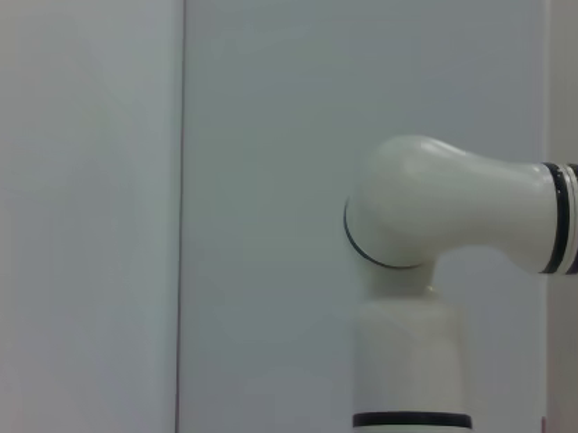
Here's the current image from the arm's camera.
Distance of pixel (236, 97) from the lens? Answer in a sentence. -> The distance between the lens and pixel (236, 97) is 91.3 centimeters.
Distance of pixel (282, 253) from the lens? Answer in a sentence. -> The distance between the lens and pixel (282, 253) is 90.7 centimeters.
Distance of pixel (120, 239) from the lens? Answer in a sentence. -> The distance between the lens and pixel (120, 239) is 79.8 centimeters.
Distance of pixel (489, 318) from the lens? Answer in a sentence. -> The distance between the lens and pixel (489, 318) is 86.5 centimeters.
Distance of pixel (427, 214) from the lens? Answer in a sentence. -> The distance between the lens and pixel (427, 214) is 55.5 centimeters.
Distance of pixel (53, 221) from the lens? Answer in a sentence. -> The distance between the lens and pixel (53, 221) is 68.6 centimeters.
